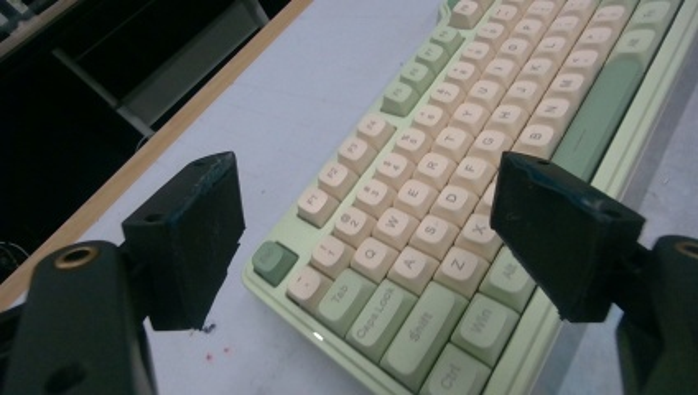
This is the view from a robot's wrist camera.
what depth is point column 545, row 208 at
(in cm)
8.4cm
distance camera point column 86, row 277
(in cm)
6.3cm
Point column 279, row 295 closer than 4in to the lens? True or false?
False
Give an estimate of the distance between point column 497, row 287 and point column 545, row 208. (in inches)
2.5in
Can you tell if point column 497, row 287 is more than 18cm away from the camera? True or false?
False
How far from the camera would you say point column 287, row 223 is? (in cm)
20.2cm
